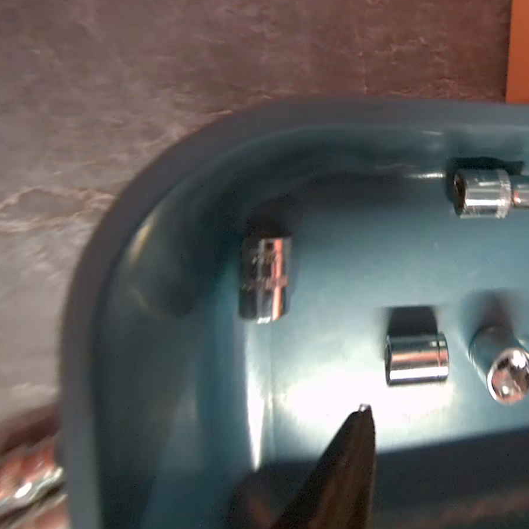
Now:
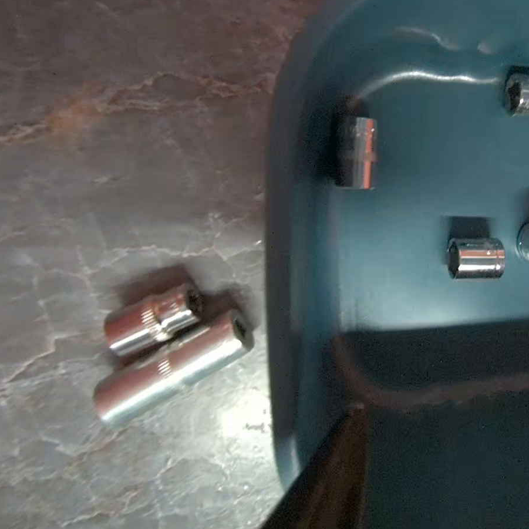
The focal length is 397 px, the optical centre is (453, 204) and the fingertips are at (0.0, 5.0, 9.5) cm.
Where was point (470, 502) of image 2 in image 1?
out of view
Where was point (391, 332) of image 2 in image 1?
[316, 461]
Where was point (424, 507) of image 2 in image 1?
out of view
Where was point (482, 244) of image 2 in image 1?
[426, 343]
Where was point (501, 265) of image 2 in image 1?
[446, 370]
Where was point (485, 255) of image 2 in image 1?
[427, 358]
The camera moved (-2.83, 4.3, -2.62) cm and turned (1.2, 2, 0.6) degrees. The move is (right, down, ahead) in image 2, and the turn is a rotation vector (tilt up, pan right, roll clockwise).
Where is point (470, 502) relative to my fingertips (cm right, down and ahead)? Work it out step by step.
Same point in image 1: out of view, so can't triangulate
Depth by eye ≈ 13.6 cm
Right of the camera ≈ 0.6 cm
Down from the camera ≈ 9.6 cm
From the fingertips = (right, down, depth) − fingertips = (0.6, 9.6, 13.6) − (0.0, 5.0, 9.5) = (0.6, 4.6, 4.1) cm
Between the fingers? no
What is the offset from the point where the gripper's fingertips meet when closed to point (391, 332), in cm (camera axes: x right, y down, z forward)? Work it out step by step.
Same point in image 1: (316, 461)
Lens distortion: small
Without the rotation = (316, 461) rotated by (-1.2, -2, -0.6) degrees = (301, 478)
Disparity in y = 478 − 332 = 146 px
Pixels from centre = 478 − 204 = 274 px
Depth = (focal length × move down − pixels from centre × move ahead) / disparity = (397 × 4.3 − 274 × (-2.62)) / 146 = (1707.1 − (-717.88)) / 146 = 2424.98 / 146 = 16.6 cm
Right of the camera ≈ -2.6 cm
Down from the camera ≈ 5.0 cm
From the fingertips = (right, down, depth) − fingertips = (-2.6, 5.0, 16.6) − (0.0, 5.0, 9.5) = (-2.6, 0.0, 7.1) cm
Between the fingers? no
